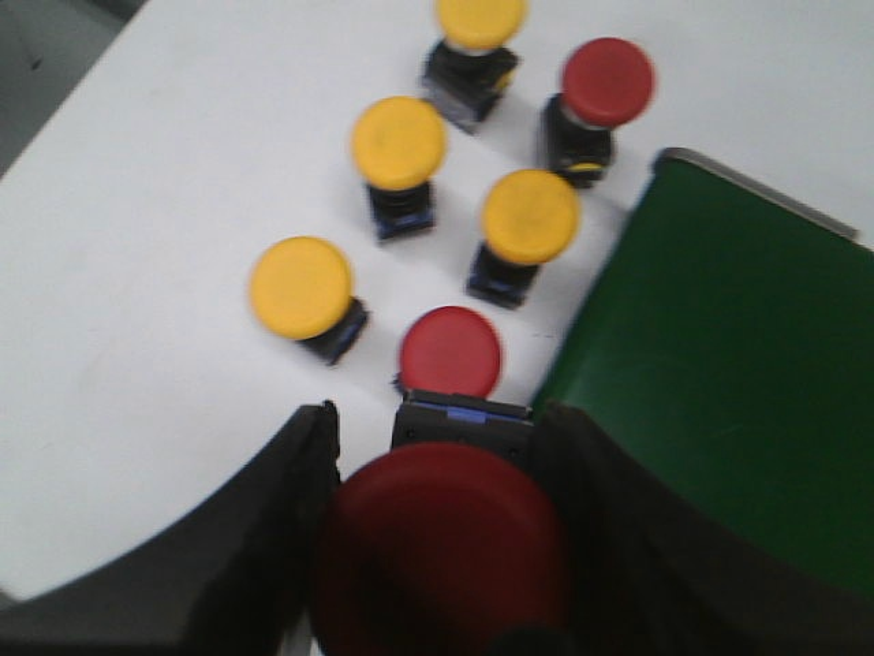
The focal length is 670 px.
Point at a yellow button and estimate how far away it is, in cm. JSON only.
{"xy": [399, 135], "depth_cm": 25.7}
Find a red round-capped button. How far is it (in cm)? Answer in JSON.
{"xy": [608, 81], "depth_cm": 26.5}
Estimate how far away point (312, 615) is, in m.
0.099
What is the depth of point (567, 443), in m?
0.110
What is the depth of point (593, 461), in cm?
10.0
